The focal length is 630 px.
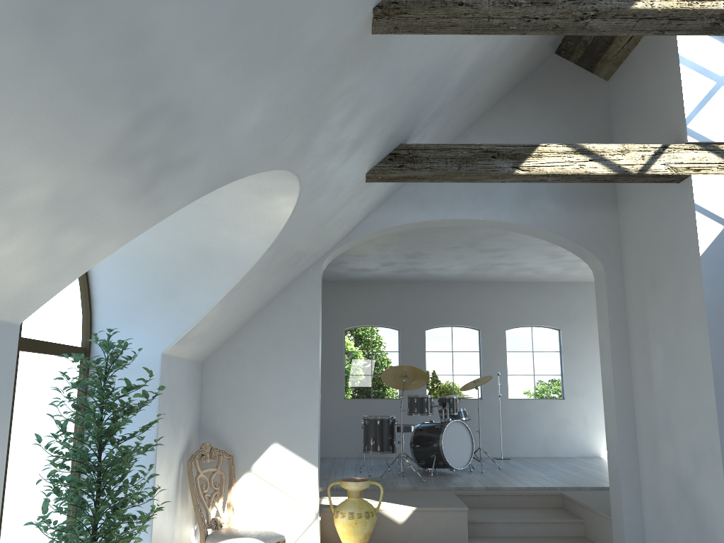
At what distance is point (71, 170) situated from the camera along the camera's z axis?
6.42 feet

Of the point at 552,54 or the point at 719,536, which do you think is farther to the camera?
the point at 552,54

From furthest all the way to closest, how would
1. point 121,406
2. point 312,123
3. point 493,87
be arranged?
point 493,87 → point 121,406 → point 312,123

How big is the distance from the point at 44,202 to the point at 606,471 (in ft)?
27.0

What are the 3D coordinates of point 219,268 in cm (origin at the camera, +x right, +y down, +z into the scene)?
(-97, -2, 429)

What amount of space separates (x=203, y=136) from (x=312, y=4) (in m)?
0.63

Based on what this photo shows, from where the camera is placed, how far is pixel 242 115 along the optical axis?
98.2 inches

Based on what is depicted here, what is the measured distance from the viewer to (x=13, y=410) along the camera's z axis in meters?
3.42

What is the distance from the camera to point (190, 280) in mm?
4318

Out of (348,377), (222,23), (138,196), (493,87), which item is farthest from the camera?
(348,377)

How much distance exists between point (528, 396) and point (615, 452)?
17.2 feet

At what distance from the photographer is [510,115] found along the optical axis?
235 inches

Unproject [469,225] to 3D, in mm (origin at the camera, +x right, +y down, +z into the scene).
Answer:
(1019, -441, 5968)

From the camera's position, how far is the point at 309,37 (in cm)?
239

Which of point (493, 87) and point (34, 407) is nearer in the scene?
point (34, 407)

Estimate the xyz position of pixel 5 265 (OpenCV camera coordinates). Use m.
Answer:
(-1.20, -0.02, 2.11)

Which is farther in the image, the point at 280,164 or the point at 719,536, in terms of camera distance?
the point at 719,536

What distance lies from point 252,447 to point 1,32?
176 inches

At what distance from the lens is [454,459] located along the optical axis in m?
8.06

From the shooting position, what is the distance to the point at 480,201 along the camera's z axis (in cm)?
580

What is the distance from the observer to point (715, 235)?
4440 mm

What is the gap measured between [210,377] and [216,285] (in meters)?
1.45

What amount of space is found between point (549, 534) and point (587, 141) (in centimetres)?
383
